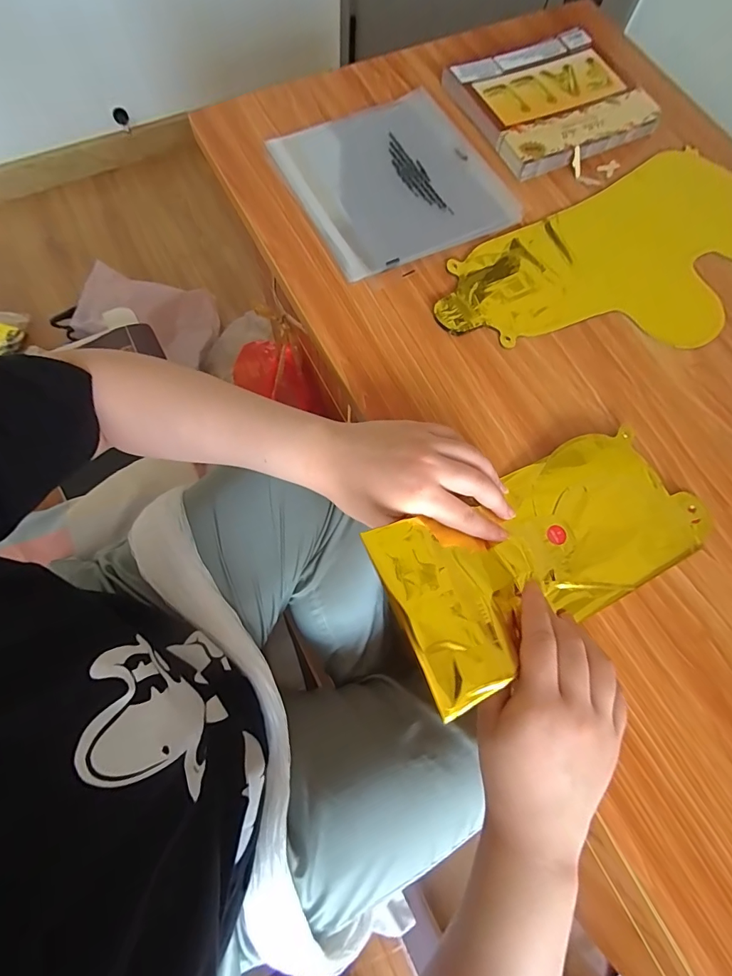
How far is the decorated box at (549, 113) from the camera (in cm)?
46.9
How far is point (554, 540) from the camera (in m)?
0.30
